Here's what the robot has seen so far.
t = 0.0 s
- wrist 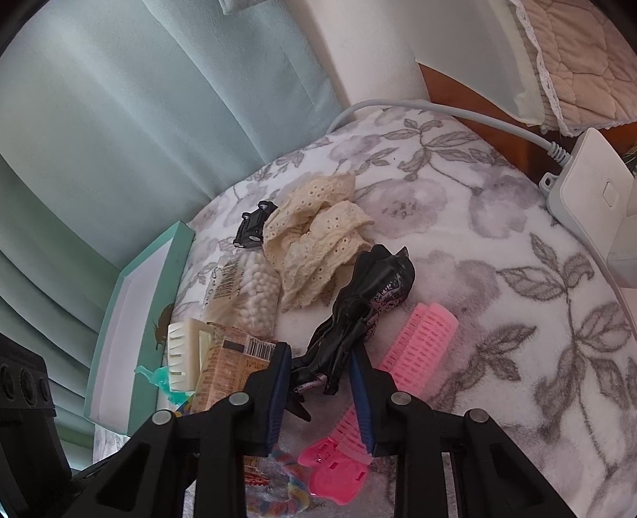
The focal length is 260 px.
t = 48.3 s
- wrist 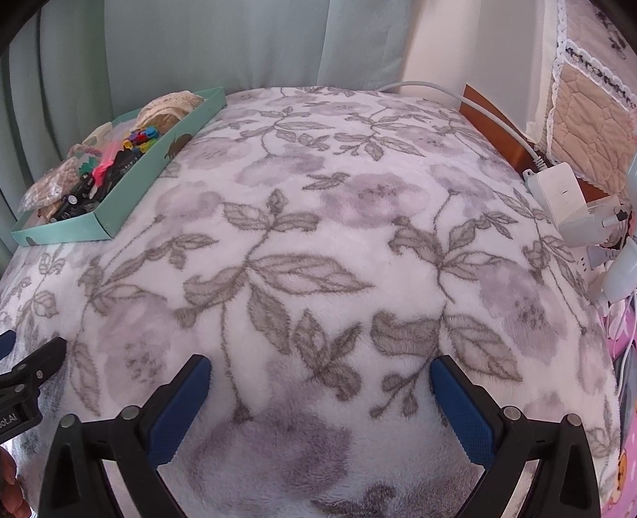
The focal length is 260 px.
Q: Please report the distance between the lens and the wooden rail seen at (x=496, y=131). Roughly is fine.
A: About 26 cm.
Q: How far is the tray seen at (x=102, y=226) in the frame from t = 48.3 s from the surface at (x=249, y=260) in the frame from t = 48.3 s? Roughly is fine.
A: It comes to 13 cm.
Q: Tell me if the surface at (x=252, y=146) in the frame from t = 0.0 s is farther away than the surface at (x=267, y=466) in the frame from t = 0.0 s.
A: Yep.
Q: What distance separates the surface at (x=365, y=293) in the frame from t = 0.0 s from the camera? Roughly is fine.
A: The depth is 13 cm.
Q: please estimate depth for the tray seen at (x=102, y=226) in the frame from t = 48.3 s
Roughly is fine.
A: Estimated at 15 cm.
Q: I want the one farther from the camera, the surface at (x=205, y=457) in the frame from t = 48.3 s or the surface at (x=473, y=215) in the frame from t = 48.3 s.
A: The surface at (x=473, y=215) in the frame from t = 48.3 s, I'd say.
